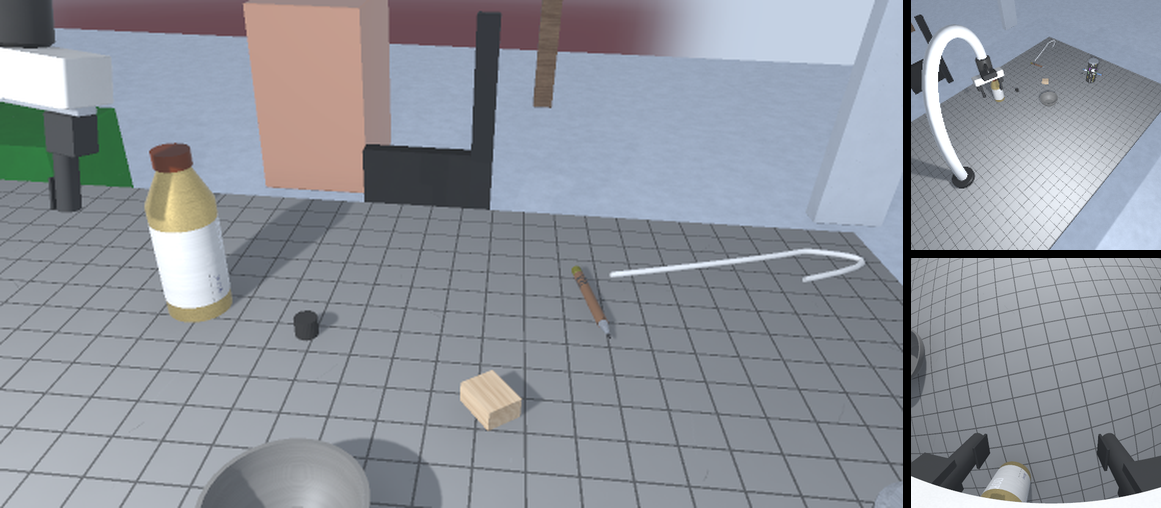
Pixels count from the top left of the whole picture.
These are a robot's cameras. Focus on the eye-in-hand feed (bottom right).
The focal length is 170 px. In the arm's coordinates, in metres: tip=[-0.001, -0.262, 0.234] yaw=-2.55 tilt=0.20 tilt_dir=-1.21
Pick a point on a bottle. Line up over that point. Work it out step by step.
Bottle: pixel (1009, 483)
Going straight down, the gripper lands at: (1044, 418)
Offset right in the image ≈ -0.042 m
Offset up in the image ≈ -0.072 m
Image right, in the arm's axes = (cos(yaw), sin(yaw)) = (cos(-2.55), sin(-2.55)) = (-0.830, -0.558)
Image up, in the arm's axes = (-sin(yaw), cos(yaw)) = (0.558, -0.830)
Move = offset right × image right + offset up × image up = -0.042 × (-0.830, -0.558) + (-0.072) × (0.558, -0.830) = (-0.005, 0.083) m
Target = tip + move = (-0.001, -0.262) + (-0.005, 0.083) = (-0.006, -0.179) m
Distance to move = √((-0.005)² + 0.083²) = 0.083 m
Lined up before moving (within 0.02 m)? 0.083 ≥ 0.02, so no
